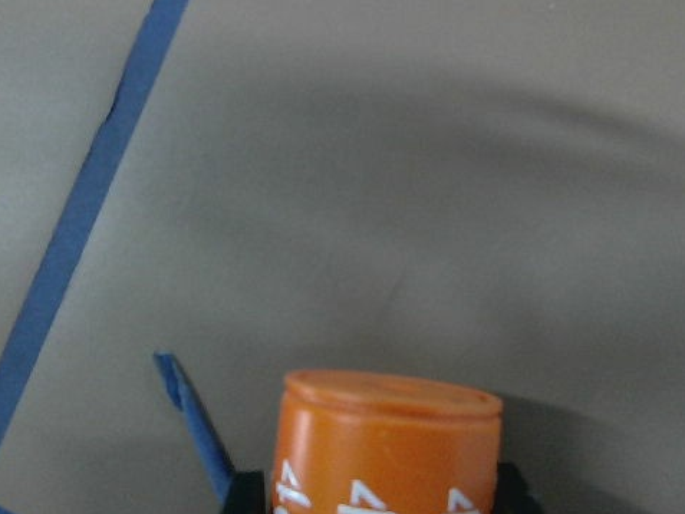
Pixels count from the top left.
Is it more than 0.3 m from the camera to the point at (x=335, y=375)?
No
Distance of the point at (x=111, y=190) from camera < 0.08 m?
No
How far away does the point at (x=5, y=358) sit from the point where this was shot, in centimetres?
17.8 cm
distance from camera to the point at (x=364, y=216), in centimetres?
17.1 cm
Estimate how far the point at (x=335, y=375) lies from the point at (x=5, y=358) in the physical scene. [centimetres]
9.2 cm
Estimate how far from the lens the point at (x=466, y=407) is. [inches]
5.2 in
